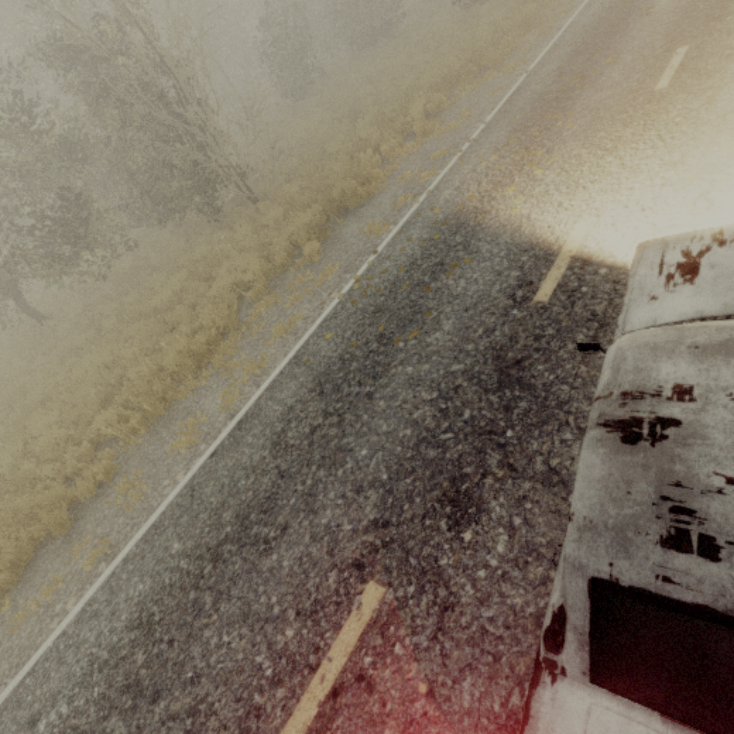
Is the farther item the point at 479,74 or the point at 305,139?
the point at 305,139

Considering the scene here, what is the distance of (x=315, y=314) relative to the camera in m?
8.06

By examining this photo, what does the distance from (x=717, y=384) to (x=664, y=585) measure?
0.94 meters

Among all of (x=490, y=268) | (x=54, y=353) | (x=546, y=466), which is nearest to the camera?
(x=546, y=466)

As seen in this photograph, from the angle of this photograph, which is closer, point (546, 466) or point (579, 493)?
point (579, 493)

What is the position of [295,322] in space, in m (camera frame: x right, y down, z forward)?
(-1.29, -0.80, 8.16)

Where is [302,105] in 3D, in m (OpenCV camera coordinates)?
(-3.27, -13.23, 23.06)

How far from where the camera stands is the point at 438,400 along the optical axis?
4840mm

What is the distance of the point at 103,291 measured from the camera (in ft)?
57.2

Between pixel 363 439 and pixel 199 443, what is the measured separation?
3273 millimetres

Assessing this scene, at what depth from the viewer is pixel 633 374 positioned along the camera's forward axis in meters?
2.32

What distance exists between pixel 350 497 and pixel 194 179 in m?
14.6

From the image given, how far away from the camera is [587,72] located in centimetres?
918

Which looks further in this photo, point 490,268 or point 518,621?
point 490,268

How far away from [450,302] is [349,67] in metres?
26.2

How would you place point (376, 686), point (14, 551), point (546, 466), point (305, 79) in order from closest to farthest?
point (376, 686) → point (546, 466) → point (14, 551) → point (305, 79)

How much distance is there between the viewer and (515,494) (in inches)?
146

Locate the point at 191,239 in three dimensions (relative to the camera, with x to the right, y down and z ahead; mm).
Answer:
(-6175, -4469, 15877)

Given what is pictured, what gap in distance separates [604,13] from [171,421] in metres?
13.9

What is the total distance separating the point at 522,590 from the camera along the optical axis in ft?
10.5

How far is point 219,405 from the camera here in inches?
286

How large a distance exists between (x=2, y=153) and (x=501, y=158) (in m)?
13.8

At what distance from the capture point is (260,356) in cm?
770
